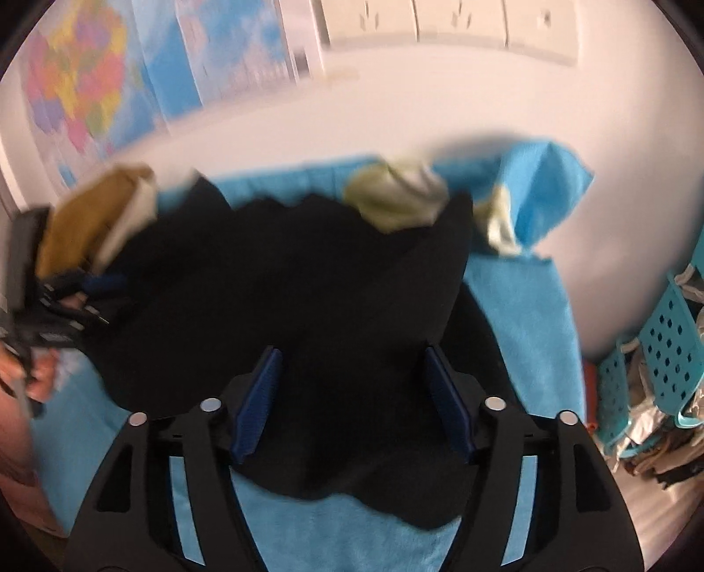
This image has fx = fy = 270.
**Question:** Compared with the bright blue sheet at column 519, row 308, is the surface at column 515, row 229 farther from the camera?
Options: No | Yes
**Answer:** Yes

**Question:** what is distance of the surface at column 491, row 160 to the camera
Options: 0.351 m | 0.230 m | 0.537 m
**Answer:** 0.230 m

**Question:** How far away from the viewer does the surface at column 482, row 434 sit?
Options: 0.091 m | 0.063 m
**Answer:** 0.063 m

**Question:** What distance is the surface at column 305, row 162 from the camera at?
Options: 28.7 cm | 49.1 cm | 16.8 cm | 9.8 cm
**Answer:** 28.7 cm

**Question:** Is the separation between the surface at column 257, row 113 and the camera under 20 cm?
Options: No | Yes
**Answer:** No

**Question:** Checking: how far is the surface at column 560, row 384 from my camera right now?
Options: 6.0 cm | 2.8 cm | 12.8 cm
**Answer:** 12.8 cm

